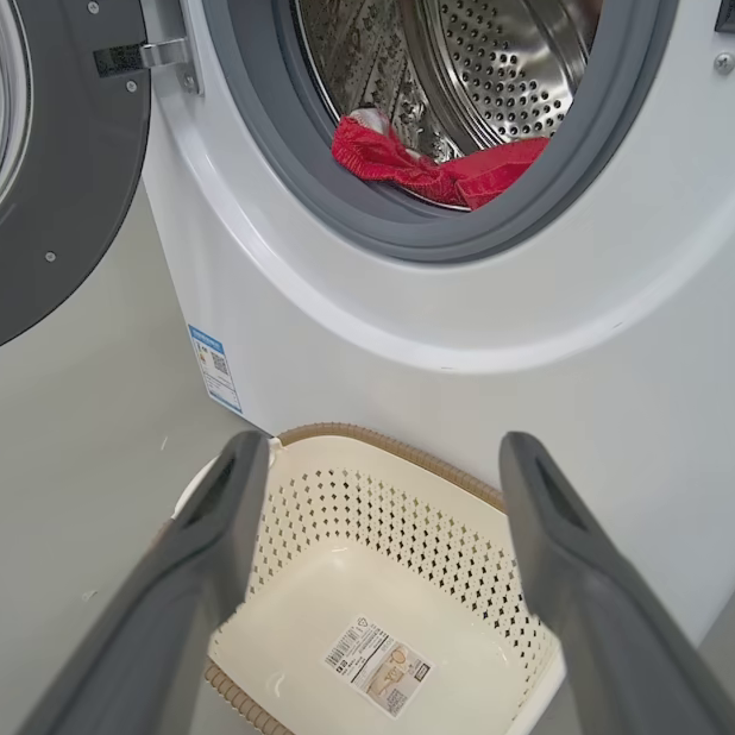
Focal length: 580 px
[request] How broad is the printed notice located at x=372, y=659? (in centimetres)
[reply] 5.4
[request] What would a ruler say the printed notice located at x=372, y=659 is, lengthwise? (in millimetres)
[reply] 84
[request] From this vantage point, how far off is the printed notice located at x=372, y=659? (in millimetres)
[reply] 524
